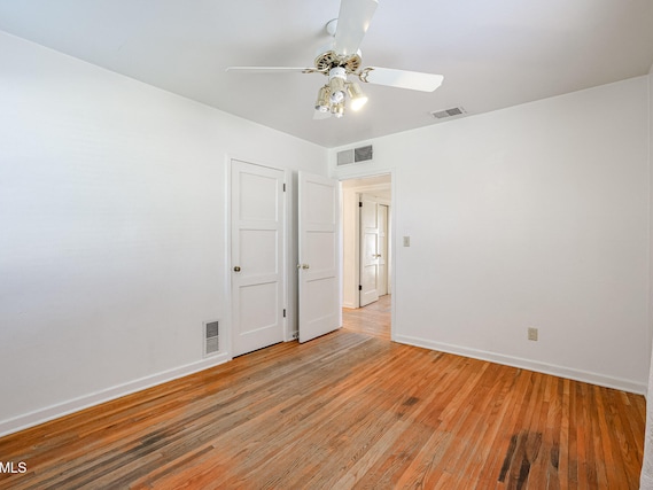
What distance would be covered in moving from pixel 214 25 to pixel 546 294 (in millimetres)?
3397

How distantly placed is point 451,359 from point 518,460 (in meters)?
1.50

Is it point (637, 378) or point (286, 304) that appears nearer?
point (637, 378)

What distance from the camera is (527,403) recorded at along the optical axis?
2.42 meters

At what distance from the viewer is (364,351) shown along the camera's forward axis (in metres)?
3.46

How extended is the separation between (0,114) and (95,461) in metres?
2.15

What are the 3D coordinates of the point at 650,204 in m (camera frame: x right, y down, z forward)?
(2.48, -0.31, 2.53)

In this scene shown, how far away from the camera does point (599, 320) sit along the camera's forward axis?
2.75 meters

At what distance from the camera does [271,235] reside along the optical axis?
3554mm

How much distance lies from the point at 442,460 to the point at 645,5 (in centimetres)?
271

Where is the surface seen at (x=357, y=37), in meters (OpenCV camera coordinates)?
(0.14, -0.99, 1.50)

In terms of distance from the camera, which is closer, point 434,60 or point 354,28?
point 354,28

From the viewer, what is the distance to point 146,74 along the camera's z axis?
2.34 m

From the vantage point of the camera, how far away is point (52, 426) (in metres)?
1.96

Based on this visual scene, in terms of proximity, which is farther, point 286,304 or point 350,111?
point 286,304

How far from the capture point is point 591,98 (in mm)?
2752

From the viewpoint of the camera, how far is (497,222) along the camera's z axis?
3.19 m

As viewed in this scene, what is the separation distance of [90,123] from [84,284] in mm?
1169

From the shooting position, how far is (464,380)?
9.18 feet

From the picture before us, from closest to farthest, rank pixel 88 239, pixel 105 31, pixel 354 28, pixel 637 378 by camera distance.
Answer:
pixel 354 28 < pixel 105 31 < pixel 88 239 < pixel 637 378

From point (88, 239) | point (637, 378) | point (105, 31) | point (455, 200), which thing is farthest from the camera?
point (455, 200)

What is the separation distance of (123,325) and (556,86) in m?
4.00

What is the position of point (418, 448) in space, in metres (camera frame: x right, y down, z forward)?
(0.53, 1.20, 1.87)
